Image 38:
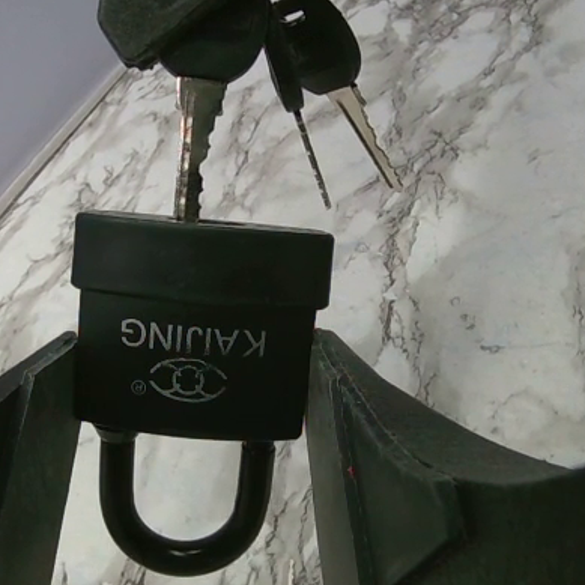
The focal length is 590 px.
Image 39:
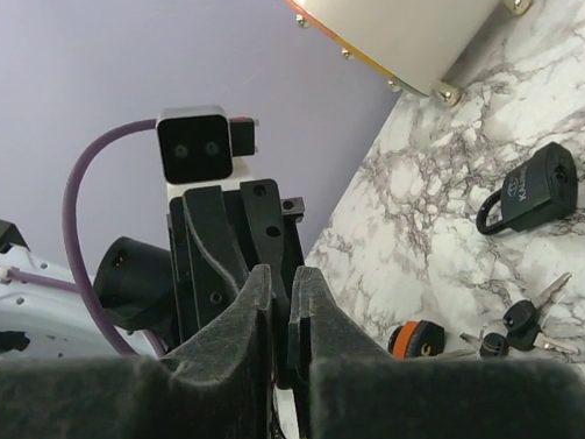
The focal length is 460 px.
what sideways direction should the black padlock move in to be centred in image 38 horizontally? Right.
